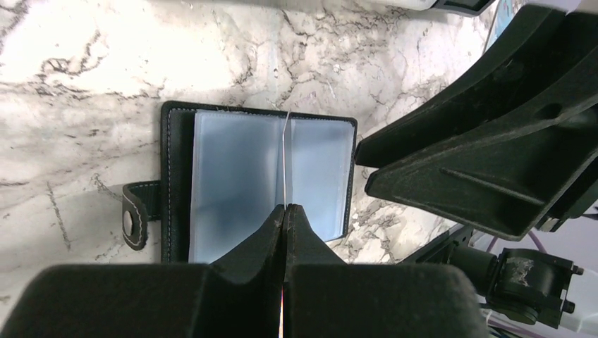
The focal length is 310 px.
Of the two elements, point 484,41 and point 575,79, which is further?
point 484,41

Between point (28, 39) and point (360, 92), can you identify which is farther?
point (360, 92)

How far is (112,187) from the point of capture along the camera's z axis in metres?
0.145

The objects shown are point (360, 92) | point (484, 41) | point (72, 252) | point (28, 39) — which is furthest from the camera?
point (484, 41)

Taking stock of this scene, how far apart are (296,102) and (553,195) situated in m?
0.153

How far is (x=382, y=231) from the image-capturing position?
329mm

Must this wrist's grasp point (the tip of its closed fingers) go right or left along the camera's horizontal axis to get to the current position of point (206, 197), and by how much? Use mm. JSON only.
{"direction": "left", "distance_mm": 44}

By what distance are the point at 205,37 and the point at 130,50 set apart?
0.129 ft

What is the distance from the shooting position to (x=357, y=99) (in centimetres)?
26.3

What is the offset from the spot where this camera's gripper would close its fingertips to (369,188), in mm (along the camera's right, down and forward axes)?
(40, -11, 0)

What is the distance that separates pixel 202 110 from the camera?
0.157 meters

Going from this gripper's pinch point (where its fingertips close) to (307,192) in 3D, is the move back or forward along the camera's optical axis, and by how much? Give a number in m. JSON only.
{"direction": "forward", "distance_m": 0.072}

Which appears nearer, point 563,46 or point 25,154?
point 25,154

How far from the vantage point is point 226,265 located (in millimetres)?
77

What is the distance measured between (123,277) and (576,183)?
190mm

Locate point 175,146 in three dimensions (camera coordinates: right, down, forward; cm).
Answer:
(-6.3, -1.3, 15.2)

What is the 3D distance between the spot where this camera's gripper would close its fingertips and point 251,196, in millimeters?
43

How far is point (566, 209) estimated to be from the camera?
5.81 inches

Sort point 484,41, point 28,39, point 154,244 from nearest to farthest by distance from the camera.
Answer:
point 28,39 → point 154,244 → point 484,41

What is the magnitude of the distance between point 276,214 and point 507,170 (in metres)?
0.112

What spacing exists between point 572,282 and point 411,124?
349 millimetres

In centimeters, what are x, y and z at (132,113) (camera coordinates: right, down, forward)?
(-8.1, -2.8, 14.6)

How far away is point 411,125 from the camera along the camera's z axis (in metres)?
0.172

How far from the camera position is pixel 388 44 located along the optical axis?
28.1 cm

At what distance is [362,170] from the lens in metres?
0.284

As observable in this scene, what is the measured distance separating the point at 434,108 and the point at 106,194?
17.3cm

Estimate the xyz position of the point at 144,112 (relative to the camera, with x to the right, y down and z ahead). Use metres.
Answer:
(-0.077, -0.030, 0.149)
